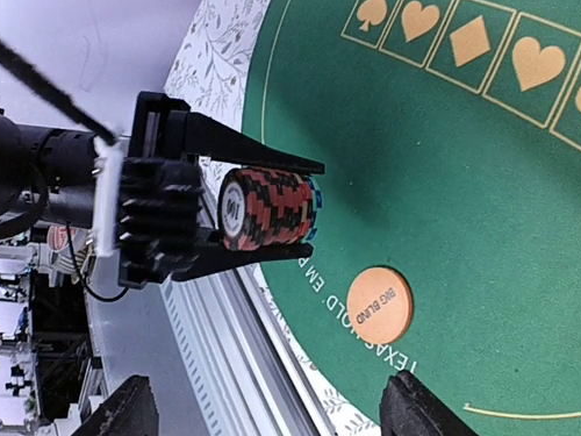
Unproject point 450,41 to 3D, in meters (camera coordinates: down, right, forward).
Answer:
(-0.106, 0.099, 0.213)

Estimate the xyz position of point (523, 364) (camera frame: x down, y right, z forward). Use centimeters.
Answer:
(7.4, 11.7, 16.7)

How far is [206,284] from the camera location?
0.41 meters

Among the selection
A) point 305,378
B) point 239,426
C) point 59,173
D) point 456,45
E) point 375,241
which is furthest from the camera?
point 239,426

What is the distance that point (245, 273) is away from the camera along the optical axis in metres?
0.36

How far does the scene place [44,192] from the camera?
6.95 inches

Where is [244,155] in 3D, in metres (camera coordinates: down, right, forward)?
(-0.031, -0.022, 0.191)

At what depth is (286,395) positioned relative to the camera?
309 mm

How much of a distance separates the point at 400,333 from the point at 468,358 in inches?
1.80

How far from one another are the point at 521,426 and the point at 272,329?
0.21m

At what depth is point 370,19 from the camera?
26.4 cm

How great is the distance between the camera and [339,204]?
277mm

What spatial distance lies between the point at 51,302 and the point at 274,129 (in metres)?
3.81

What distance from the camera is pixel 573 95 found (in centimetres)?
15.6

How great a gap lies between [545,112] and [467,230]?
7.6cm

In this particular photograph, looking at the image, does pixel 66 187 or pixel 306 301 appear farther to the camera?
pixel 306 301

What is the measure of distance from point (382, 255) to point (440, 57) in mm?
128

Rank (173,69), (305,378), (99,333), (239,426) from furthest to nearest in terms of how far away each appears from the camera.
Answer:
(99,333) → (173,69) → (239,426) → (305,378)

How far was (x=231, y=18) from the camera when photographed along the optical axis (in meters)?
0.44

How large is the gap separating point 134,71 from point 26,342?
3.17 metres

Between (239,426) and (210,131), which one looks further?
(239,426)

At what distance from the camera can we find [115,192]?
0.354 feet

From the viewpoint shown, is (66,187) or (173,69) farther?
(173,69)
